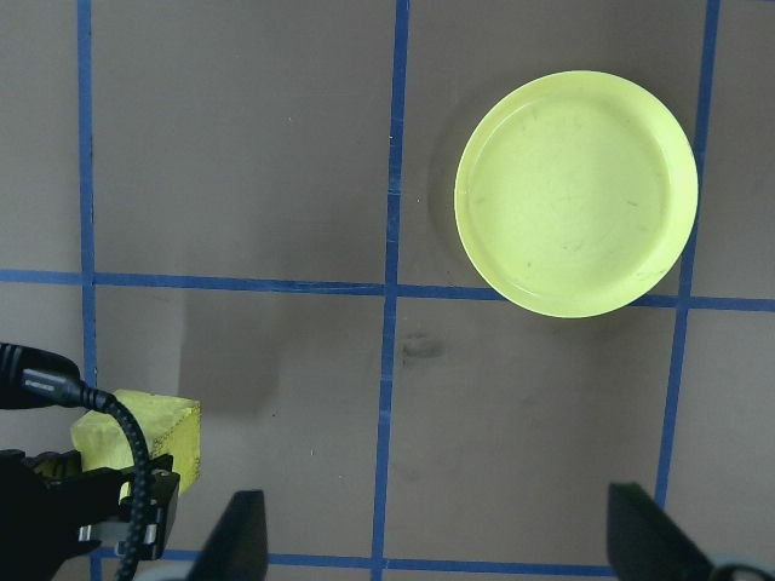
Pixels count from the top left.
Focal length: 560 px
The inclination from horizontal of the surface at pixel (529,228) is 1°.
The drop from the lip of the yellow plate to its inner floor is 0.013 m.
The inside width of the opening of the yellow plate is 0.174 m.
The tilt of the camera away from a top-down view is 8°.
